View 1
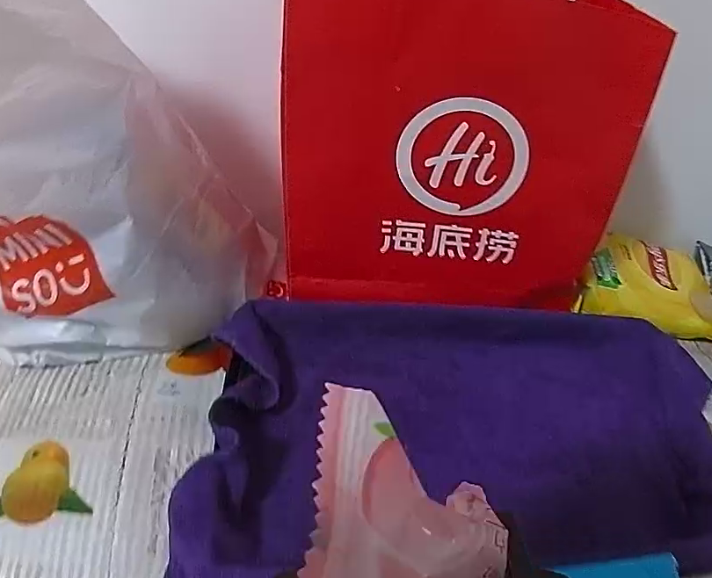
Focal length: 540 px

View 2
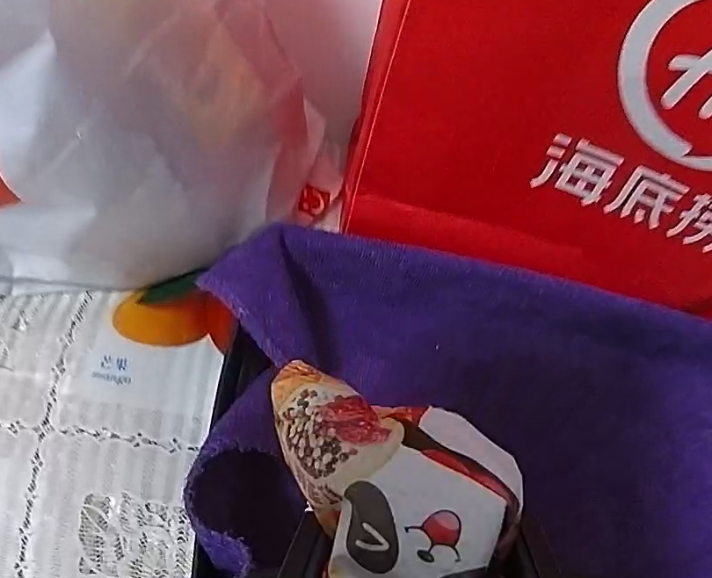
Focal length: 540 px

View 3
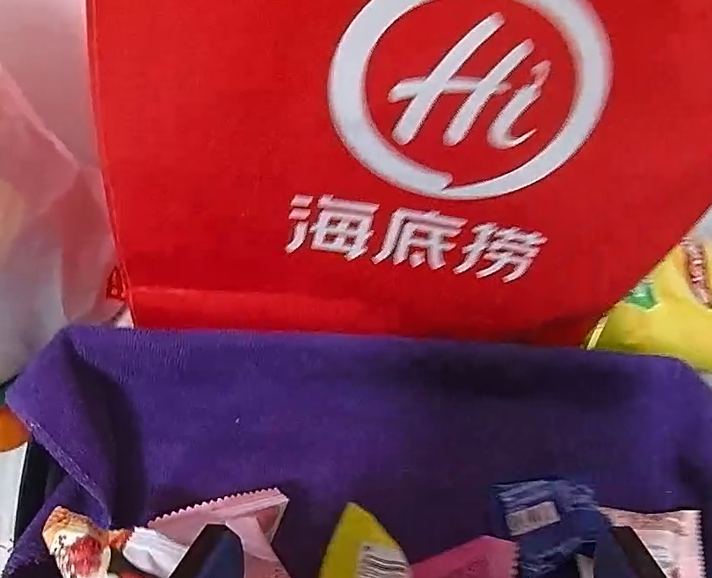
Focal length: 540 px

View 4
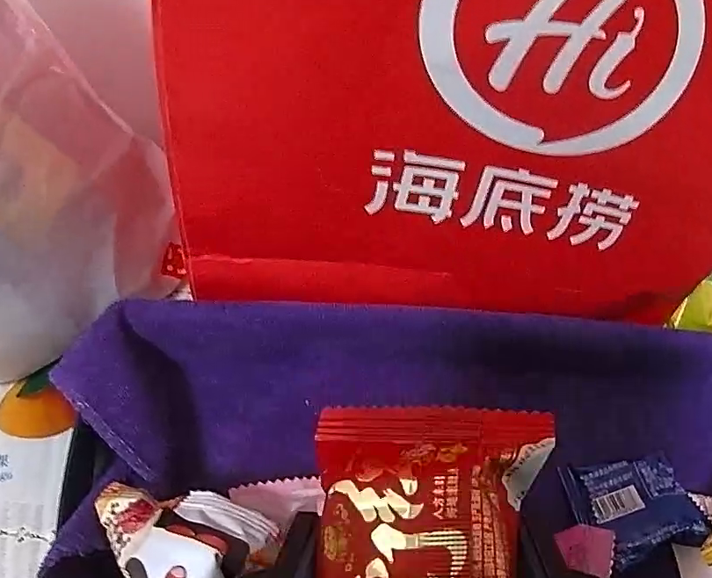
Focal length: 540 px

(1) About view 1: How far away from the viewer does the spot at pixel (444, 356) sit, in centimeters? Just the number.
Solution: 40.3
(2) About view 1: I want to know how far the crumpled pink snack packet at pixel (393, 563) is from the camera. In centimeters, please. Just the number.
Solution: 9.1
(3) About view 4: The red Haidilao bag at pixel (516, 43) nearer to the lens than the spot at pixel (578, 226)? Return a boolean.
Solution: True
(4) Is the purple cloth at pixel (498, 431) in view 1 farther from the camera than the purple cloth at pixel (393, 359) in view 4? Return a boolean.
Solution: True
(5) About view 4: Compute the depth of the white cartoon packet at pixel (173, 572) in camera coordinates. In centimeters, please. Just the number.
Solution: 11.3
